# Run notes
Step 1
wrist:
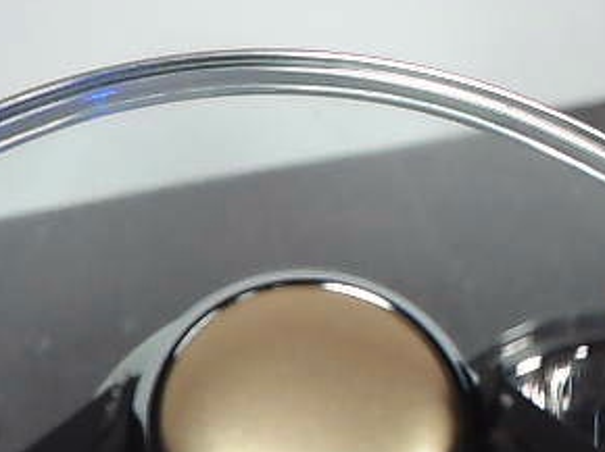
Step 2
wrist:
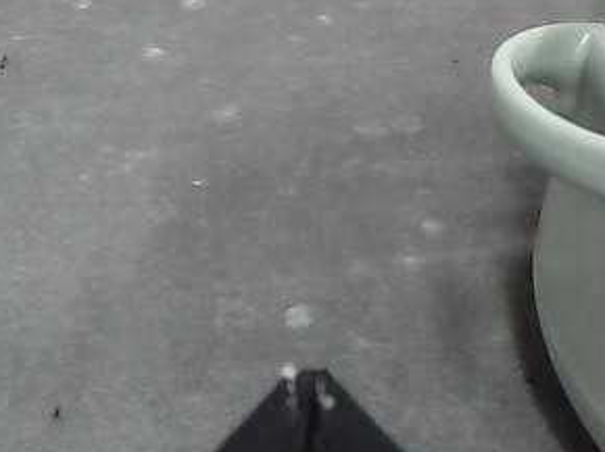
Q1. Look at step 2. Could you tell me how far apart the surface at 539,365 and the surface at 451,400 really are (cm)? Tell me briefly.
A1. Close to 3.4 centimetres.

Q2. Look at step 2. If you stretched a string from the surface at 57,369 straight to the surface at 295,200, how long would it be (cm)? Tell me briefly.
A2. ~12.4 centimetres

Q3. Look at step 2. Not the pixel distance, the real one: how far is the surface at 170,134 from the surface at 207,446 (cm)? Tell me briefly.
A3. Just about 18.9 centimetres.

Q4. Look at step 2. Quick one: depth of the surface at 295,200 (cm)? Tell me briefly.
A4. 38.6 centimetres or so.

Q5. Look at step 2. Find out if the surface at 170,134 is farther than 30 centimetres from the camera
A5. Yes

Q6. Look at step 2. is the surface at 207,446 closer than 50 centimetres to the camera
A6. Yes

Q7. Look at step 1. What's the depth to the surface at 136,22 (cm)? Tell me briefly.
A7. 78.7 centimetres, roughly.

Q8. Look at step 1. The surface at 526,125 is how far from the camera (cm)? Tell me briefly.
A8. Close to 21.5 centimetres.

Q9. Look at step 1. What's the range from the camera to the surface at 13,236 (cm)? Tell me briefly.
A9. The depth is 83.3 centimetres.

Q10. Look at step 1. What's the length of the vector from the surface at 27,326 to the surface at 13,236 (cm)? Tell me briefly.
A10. About 13.0 centimetres apart.

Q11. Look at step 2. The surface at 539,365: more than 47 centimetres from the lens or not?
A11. No

